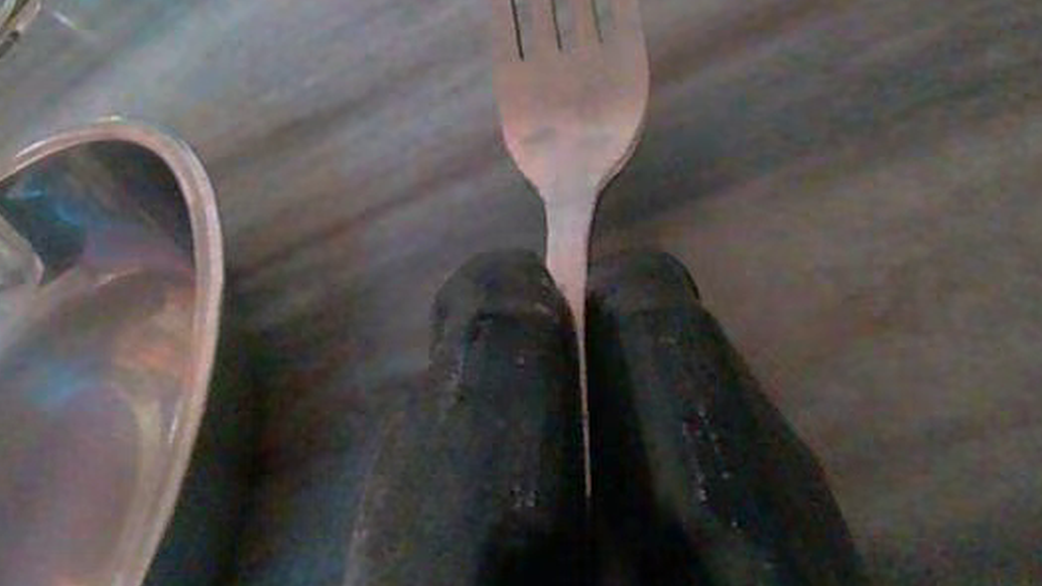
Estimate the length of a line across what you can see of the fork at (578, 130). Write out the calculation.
True size ≈ 2.0 cm
Opposite edges: (505, 139), (641, 124)
Size in pixels = √((641 − 505)² + (139 − 124)²) = 137 px
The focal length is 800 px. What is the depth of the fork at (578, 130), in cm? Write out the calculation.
Distance from the camera = focal length × true size / size in pixels = 800 × 2.0 / 137 = 11.7 cm
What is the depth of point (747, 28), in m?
0.128
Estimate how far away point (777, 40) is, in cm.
12.4
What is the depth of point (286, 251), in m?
0.172
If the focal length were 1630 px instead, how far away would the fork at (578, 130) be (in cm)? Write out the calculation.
Distance from the camera = focal length × true size / size in pixels = 1630 × 2.0 / 137 = 23.8 cm
